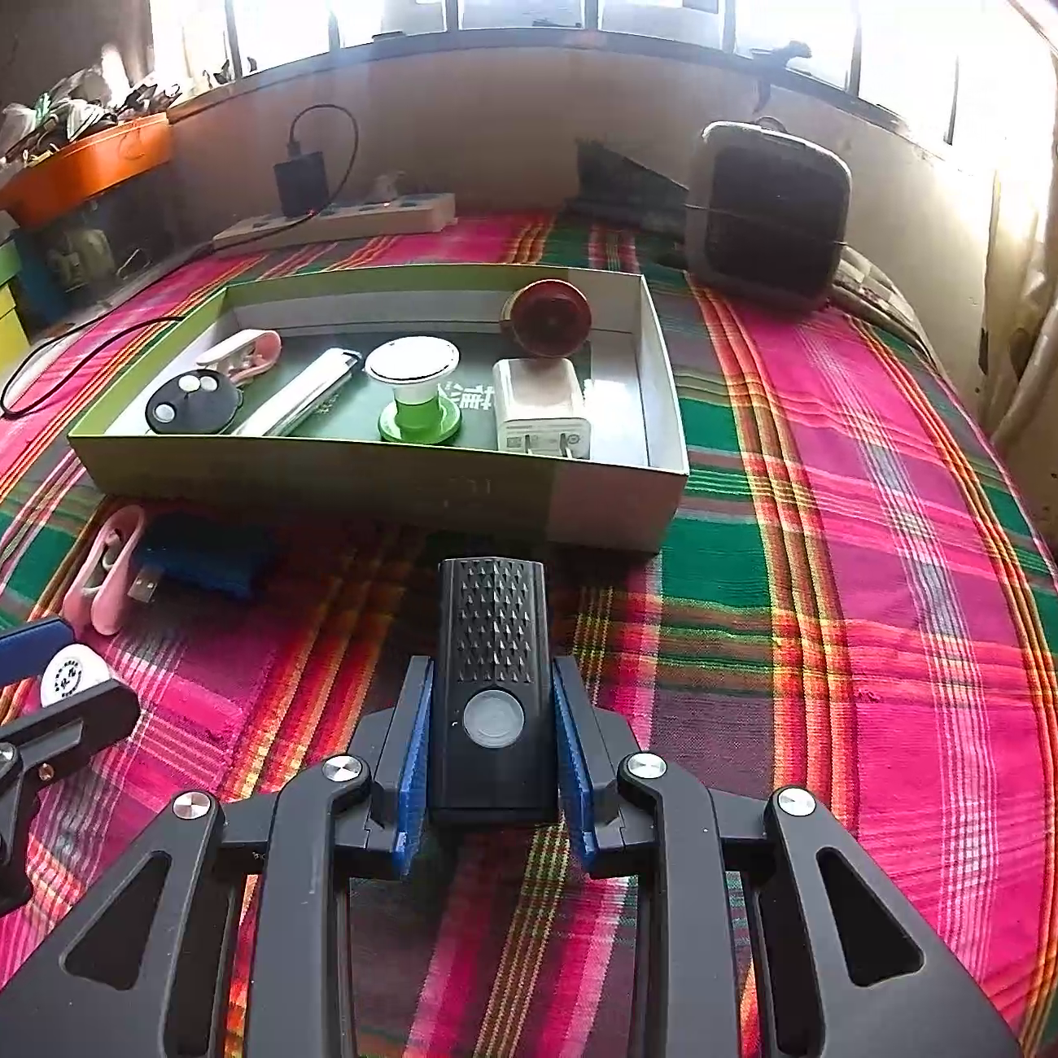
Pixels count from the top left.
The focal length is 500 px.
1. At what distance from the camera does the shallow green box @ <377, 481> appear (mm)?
Estimated at 147 millimeters.
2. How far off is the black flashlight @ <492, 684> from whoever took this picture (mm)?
Around 105 millimeters.
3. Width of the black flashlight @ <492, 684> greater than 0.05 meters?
No.
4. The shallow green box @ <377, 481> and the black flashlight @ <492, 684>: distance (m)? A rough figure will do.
roughly 0.07 meters
